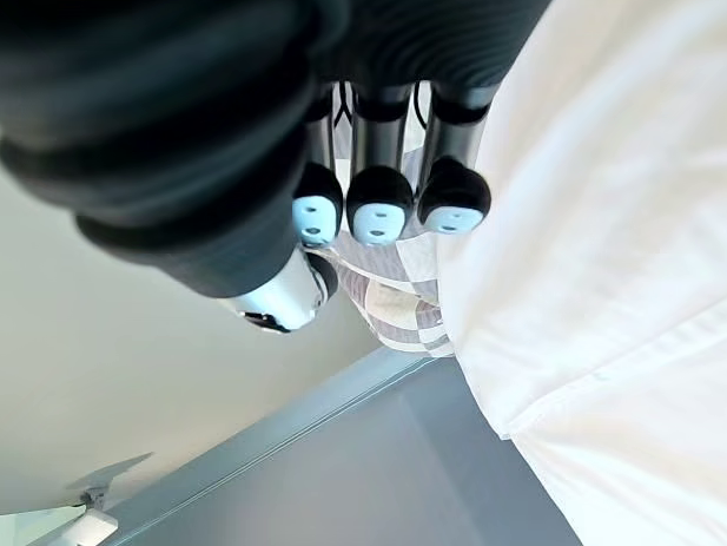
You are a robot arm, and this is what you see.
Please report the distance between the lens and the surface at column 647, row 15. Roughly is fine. I'd say 17 centimetres.
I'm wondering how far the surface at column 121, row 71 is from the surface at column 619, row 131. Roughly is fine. About 22 centimetres apart.
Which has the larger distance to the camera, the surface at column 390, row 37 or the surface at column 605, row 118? The surface at column 605, row 118 sits farther back.
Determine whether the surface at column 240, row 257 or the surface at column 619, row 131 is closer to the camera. The surface at column 240, row 257 sits closer.
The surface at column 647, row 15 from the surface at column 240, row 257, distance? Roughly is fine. I'd say 22 centimetres.
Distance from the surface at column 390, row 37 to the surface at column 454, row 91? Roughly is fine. Looks like 3 centimetres.
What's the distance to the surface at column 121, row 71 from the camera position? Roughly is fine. About 4 centimetres from the camera.
